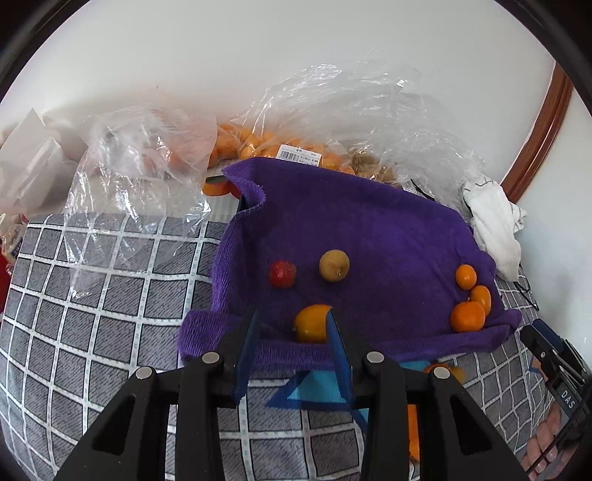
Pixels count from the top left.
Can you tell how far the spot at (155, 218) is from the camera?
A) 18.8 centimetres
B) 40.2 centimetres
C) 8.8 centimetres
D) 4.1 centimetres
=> A
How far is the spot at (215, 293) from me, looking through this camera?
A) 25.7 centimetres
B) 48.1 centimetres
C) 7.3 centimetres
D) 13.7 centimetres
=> D
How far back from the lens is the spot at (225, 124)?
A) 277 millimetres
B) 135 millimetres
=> A
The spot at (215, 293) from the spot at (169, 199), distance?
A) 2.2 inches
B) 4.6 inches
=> B
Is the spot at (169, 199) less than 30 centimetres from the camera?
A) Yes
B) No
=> A
